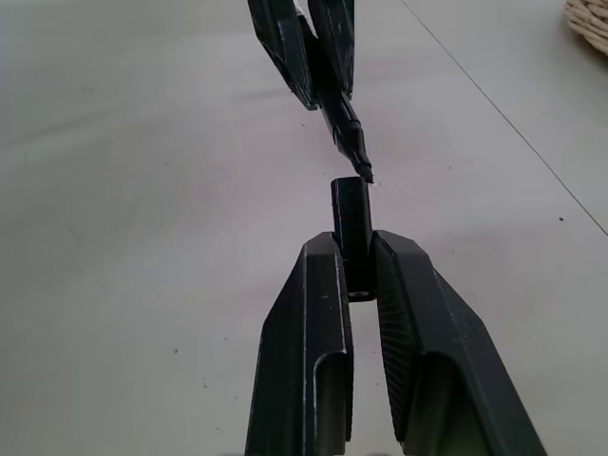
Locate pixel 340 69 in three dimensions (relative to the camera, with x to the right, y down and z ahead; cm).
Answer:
(1.5, -5.7, 13.6)

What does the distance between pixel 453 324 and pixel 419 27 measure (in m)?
0.396

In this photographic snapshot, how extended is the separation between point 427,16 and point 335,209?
0.385m

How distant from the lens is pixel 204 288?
0.633ft

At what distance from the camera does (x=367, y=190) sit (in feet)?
0.347

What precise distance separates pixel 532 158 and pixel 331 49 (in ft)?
0.701

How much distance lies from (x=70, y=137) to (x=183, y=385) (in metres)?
0.184

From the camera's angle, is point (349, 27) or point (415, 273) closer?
point (415, 273)

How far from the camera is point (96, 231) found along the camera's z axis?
208 mm

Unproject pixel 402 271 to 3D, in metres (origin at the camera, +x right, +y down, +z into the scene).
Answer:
(0.020, 0.009, 0.072)

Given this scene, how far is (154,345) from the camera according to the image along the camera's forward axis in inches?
6.85

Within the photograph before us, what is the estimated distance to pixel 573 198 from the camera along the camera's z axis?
25.5 cm

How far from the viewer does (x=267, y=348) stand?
0.209ft

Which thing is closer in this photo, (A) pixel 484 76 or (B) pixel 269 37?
(B) pixel 269 37

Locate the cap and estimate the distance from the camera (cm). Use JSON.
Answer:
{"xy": [351, 213], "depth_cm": 10.2}

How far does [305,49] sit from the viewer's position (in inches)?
5.10

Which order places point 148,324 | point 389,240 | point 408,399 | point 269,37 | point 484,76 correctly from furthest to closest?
point 484,76 → point 148,324 → point 269,37 → point 389,240 → point 408,399

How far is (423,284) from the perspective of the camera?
0.069m
